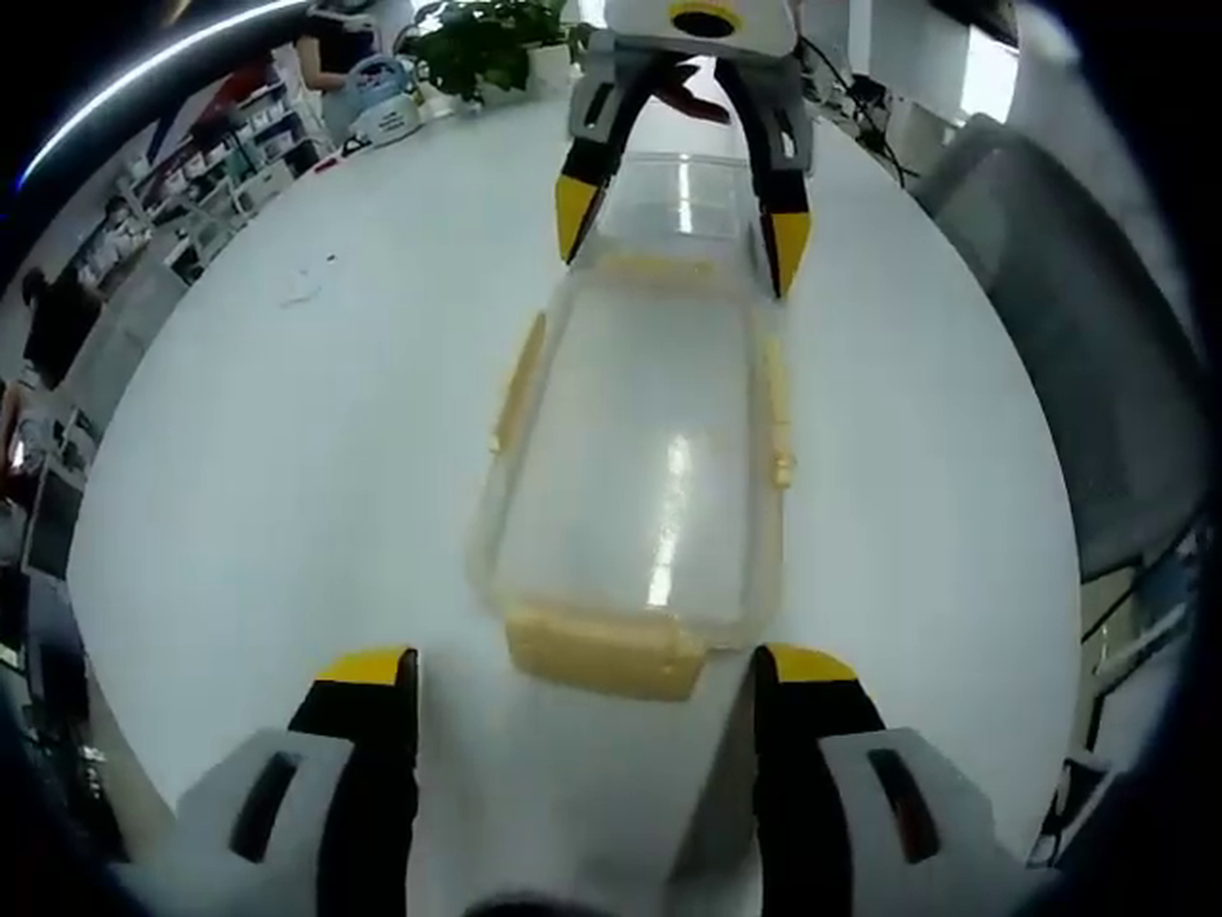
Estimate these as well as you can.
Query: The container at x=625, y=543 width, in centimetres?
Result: about 12.2 centimetres
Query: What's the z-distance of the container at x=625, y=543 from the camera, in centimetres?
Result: about 14.3 centimetres
